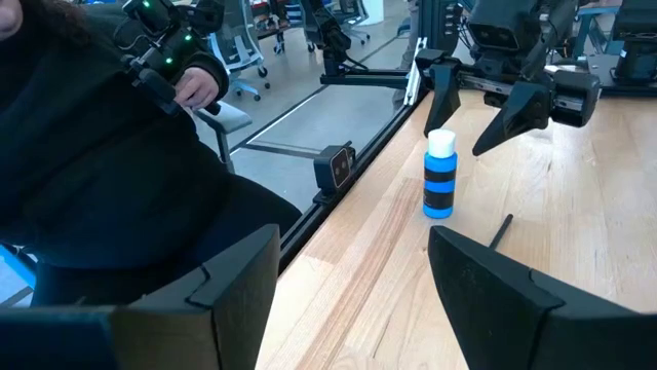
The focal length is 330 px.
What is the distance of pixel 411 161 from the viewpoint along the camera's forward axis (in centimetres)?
49.9

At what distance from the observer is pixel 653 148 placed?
444 mm

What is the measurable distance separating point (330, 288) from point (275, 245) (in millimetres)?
240

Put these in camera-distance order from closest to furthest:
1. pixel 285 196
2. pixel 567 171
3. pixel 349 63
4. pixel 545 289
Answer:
pixel 545 289 → pixel 567 171 → pixel 349 63 → pixel 285 196

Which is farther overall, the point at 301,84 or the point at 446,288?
the point at 301,84

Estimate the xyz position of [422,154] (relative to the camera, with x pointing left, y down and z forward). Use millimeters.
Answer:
(-147, -43, 512)

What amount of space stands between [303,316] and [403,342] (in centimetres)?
9.0

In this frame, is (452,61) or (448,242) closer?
(448,242)

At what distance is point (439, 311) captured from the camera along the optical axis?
0.939 feet

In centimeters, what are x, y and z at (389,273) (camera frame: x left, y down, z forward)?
(-6.2, 8.9, 32.8)

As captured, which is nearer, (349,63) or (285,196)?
(349,63)

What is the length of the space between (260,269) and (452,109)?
1.155 feet

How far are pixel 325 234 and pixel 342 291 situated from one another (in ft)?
0.281

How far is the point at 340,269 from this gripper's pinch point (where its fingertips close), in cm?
24.3

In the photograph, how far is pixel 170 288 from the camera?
0.065 m

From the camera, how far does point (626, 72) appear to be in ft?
1.904

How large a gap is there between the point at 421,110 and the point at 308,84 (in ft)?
10.776

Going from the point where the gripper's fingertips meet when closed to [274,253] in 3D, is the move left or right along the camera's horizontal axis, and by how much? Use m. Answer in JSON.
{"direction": "left", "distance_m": 0.026}

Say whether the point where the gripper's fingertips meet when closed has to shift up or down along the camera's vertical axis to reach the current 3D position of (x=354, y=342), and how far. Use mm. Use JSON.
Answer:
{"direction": "down", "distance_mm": 113}

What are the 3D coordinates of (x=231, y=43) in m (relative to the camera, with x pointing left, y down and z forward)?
(0.975, -1.429, 3.417)

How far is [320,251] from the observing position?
14.49 inches

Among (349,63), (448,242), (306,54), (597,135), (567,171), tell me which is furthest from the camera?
(306,54)

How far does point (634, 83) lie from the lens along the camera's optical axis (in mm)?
574

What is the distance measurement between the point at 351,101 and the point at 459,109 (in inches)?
102.47

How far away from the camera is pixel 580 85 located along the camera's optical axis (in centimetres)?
28.0

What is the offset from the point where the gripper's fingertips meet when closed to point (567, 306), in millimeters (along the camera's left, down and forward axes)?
(-32, 3, -51)

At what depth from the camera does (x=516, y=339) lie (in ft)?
0.216
